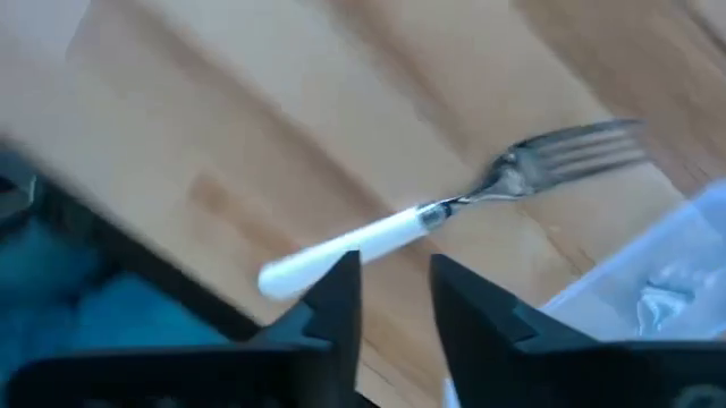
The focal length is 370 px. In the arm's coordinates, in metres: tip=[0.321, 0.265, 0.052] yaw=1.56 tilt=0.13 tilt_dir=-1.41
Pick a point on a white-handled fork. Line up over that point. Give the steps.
White-handled fork: at (374, 236)
Spot straight below the gripper: (410, 199)
Gap right in the image ≈ -0.015 m
Gap up in the image ≈ -0.016 m
Image right, in the arm's axes = (cos(yaw), sin(yaw)) = (cos(1.56), sin(1.56)) = (0.011, 1.000)
Image up, in the arm's axes = (-sin(yaw), cos(yaw)) = (-1.000, 0.011)
Move = gap right * image right + gap up * image up = -0.015 * (0.011, 1.000) + (-0.016) * (-1.000, 0.011) = (0.016, -0.015) m
New position = tip + move = (0.321, 0.265) + (0.016, -0.015) = (0.337, 0.250) m
Length of the move = sqrt(0.016^2 + (-0.015)^2) = 0.022 m
Lined up before moving (within 0.02 m)? 0.022 >= 0.02, so no
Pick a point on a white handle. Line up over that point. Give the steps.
White handle: at (284, 275)
Spot straight below the gripper: (410, 199)
Gap right in the image ≈ -0.057 m
Gap up in the image ≈ -0.039 m
Image right, in the arm's axes = (cos(yaw), sin(yaw)) = (cos(1.56), sin(1.56)) = (0.011, 1.000)
Image up, in the arm's axes = (-sin(yaw), cos(yaw)) = (-1.000, 0.011)
Move = gap right * image right + gap up * image up = -0.057 * (0.011, 1.000) + (-0.039) * (-1.000, 0.011) = (0.038, -0.057) m
New position = tip + move = (0.321, 0.265) + (0.038, -0.057) = (0.359, 0.208) m
Length of the move = sqrt(0.038^2 + (-0.057)^2) = 0.069 m
Lined up before moving (within 0.02 m)? 0.069 >= 0.02, so no
